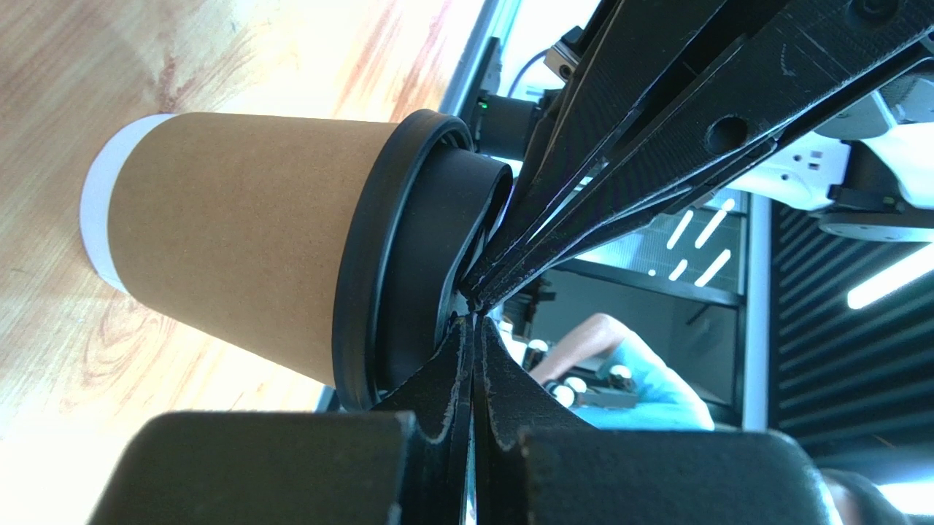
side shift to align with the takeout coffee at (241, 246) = left: 5.6 cm
